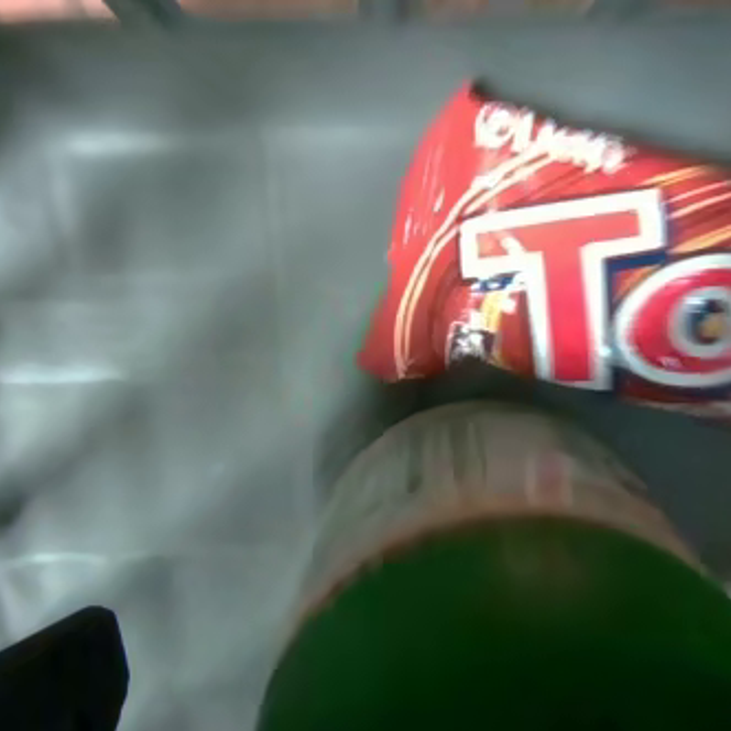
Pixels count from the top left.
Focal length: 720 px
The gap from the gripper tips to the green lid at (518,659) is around 3.1 cm.
